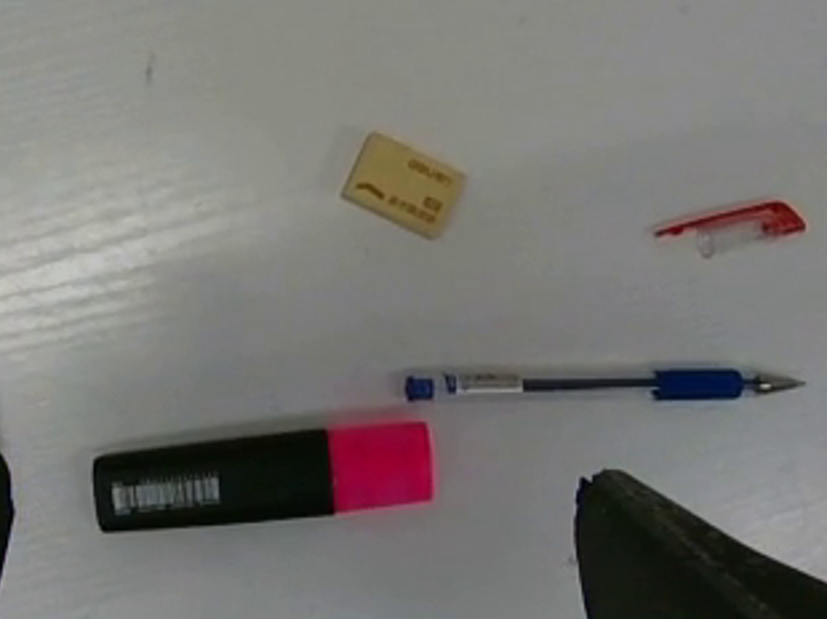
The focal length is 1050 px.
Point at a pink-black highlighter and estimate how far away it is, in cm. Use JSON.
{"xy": [342, 468], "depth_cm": 32.5}
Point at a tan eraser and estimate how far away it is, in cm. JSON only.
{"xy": [409, 188], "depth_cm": 32.4}
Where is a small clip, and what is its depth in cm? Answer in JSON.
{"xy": [745, 222], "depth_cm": 35.2}
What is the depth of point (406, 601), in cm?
34.7
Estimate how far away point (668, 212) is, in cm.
34.9
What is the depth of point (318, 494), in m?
0.325
